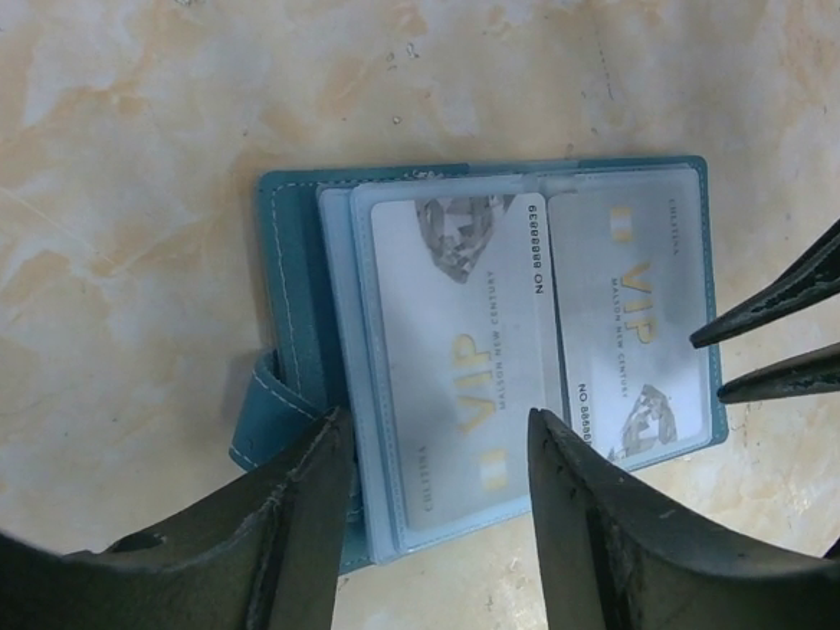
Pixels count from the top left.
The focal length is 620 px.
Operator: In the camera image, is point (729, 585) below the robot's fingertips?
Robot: yes
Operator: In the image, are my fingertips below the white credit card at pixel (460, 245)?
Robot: yes
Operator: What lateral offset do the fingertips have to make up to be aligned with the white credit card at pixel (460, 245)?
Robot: right by 0.2 in
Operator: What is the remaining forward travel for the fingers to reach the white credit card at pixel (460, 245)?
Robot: 1.7 in
